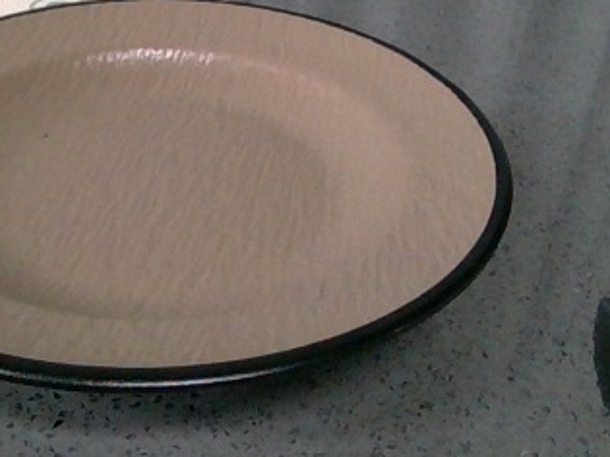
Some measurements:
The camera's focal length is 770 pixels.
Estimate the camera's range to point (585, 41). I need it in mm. 474 mm
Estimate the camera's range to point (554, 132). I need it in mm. 372 mm
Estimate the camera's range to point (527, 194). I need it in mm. 324 mm
